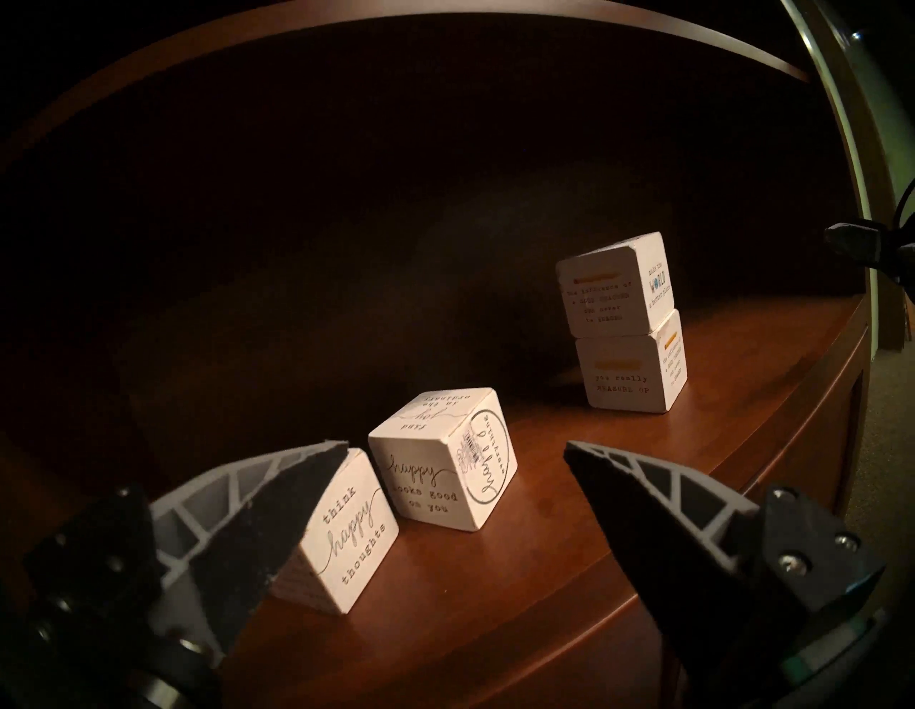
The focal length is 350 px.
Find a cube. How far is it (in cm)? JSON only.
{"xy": [443, 454], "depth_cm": 22.0}
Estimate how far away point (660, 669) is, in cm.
23.9
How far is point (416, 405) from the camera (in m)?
0.29
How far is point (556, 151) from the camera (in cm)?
46.4
